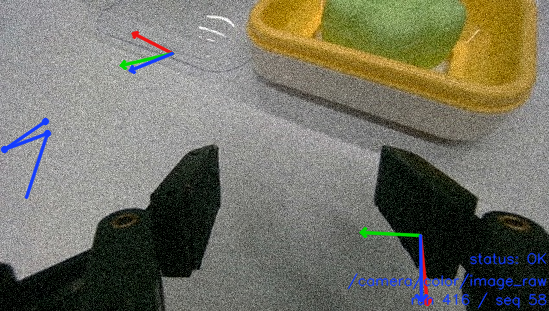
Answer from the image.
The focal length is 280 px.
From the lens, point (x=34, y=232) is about 121 mm away.
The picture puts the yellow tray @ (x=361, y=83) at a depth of 126 mm.
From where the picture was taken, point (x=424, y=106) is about 120 mm away.
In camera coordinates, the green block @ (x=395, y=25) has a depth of 120 mm.
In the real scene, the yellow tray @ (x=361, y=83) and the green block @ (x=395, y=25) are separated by 27 mm, point to point.
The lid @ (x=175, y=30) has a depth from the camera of 197 mm.
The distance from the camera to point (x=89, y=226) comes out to 122 mm.
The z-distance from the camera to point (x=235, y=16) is 204 mm.
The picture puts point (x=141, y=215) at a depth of 66 mm.
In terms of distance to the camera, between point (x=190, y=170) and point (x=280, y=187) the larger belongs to point (x=280, y=187).
